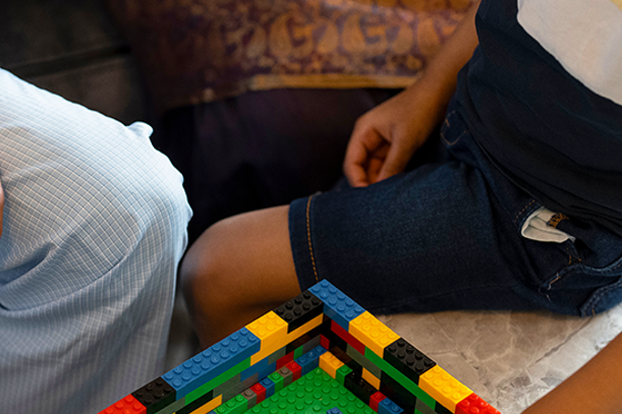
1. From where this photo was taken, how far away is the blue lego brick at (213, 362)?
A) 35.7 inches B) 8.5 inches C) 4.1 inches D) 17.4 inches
A) 35.7 inches
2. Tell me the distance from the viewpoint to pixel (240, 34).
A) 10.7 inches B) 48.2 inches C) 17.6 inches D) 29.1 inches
B) 48.2 inches
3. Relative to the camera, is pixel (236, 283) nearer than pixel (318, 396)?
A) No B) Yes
A) No
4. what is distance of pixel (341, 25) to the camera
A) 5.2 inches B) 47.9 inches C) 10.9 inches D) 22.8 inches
B) 47.9 inches
